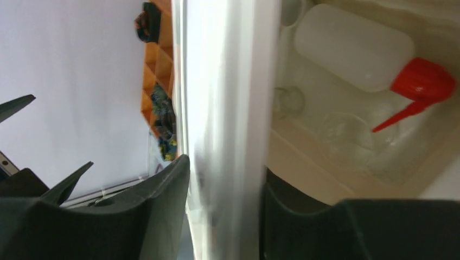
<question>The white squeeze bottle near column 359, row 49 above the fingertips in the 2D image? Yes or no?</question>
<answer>Yes.</answer>
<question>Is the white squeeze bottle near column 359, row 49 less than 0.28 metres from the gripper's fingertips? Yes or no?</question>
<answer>yes</answer>
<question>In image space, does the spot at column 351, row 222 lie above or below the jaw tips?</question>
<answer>The spot at column 351, row 222 appears below the jaw tips in the image.</answer>
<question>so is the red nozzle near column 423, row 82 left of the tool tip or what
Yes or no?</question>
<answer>no</answer>
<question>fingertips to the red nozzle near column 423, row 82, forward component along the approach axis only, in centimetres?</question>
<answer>The red nozzle near column 423, row 82 lies ahead of the gripper tips, along the gripper axis, by 7.2 centimetres.</answer>
